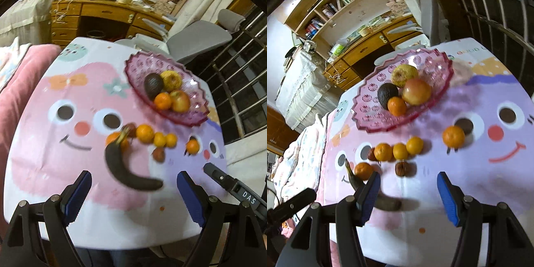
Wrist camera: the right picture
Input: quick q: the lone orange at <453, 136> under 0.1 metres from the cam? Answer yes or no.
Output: No
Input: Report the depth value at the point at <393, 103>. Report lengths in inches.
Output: ~11 inches
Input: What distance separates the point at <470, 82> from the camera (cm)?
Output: ~26 centimetres
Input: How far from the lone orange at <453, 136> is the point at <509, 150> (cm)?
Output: ~11 centimetres
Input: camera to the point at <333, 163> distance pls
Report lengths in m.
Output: ~0.39 metres
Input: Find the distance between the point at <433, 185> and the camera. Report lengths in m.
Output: ~0.21 metres
